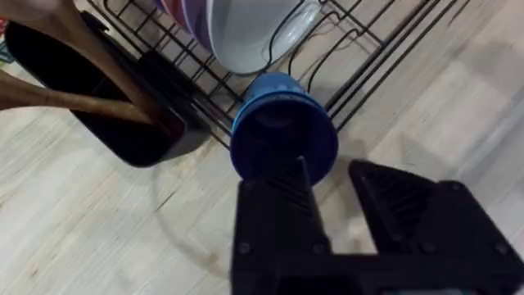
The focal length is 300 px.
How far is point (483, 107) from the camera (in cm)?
33.8
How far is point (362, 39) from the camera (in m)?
0.340
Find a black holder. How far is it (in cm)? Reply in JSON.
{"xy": [115, 123], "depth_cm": 24.7}
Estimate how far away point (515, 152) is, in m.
0.338
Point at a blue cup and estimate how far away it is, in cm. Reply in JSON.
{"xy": [282, 135], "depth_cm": 27.9}
